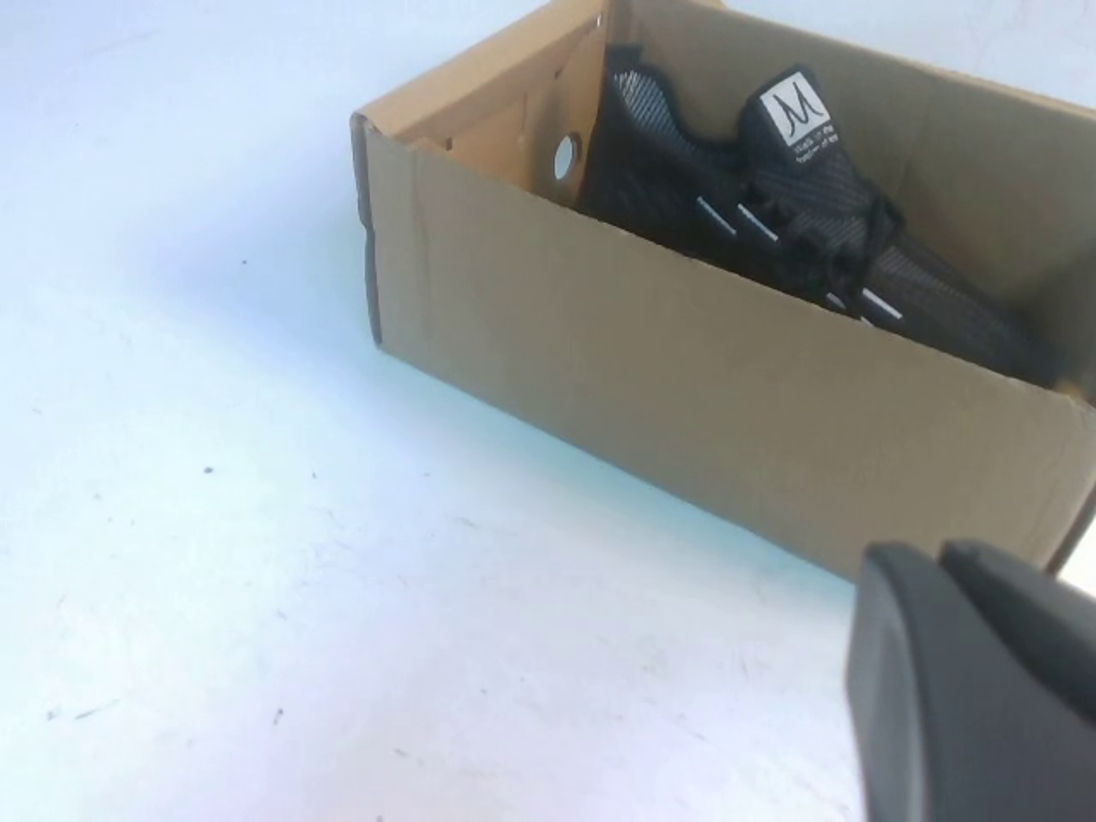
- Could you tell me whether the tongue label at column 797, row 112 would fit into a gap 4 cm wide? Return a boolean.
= true
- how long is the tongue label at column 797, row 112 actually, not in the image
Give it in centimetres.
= 3.8
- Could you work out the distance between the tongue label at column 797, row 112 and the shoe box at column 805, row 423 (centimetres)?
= 18.3
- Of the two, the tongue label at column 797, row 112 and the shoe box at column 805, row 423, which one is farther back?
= tongue label
